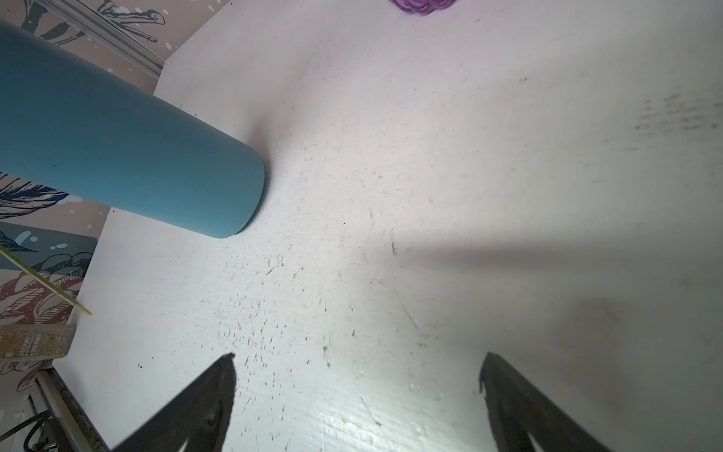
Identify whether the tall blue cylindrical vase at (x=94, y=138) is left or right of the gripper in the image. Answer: Going by the photo, left.
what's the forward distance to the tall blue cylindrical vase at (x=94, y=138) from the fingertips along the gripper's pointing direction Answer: That'd be 4.3 in.
